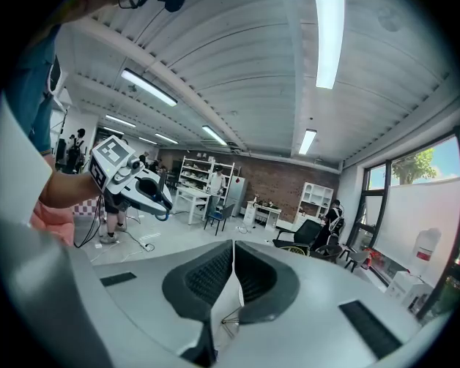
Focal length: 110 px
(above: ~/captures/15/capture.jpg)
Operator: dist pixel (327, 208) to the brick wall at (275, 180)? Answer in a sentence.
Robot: Going straight from pixel (327, 208) to the brick wall at (275, 180) covers 232 cm.
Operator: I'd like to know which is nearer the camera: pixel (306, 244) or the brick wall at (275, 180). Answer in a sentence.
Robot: Weighing pixel (306, 244) against the brick wall at (275, 180) for camera distance, the nearer is pixel (306, 244).
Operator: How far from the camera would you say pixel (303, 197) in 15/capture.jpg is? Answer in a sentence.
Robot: Relative to the camera, pixel (303, 197) in 15/capture.jpg sits at a depth of 367 cm.
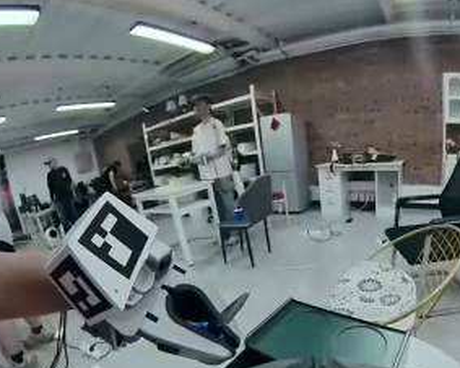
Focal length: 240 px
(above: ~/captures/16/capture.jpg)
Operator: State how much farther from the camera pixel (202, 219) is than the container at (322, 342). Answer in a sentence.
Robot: In this image, pixel (202, 219) is behind the container at (322, 342) by roughly 443 cm.
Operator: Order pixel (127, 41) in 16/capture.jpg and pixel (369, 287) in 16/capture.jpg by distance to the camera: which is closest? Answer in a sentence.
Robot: Between pixel (127, 41) in 16/capture.jpg and pixel (369, 287) in 16/capture.jpg, the lens is nearest to pixel (369, 287) in 16/capture.jpg.
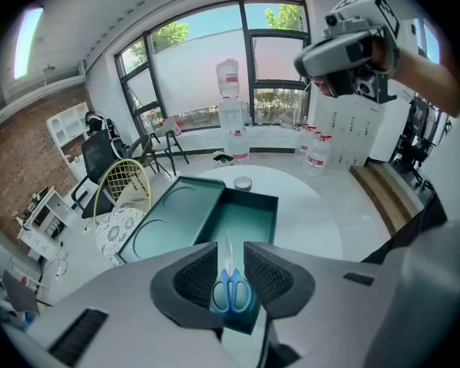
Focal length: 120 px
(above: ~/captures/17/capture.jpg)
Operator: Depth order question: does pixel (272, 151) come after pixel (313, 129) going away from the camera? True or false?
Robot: True
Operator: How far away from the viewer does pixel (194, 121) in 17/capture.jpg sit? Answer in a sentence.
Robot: The camera sees pixel (194, 121) in 17/capture.jpg at a depth of 234 cm.
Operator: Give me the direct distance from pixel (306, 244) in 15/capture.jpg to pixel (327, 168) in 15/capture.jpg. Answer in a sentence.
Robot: Taking depth into account, pixel (306, 244) in 15/capture.jpg and pixel (327, 168) in 15/capture.jpg are 331 cm apart.
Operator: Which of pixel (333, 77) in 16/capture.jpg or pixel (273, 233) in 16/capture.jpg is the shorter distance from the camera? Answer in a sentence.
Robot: Measured from the camera, the closer of pixel (333, 77) in 16/capture.jpg and pixel (273, 233) in 16/capture.jpg is pixel (273, 233) in 16/capture.jpg.
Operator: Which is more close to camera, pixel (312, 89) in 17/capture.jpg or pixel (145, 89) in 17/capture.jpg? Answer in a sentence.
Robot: Of pixel (145, 89) in 17/capture.jpg and pixel (312, 89) in 17/capture.jpg, the one nearer the lens is pixel (312, 89) in 17/capture.jpg.
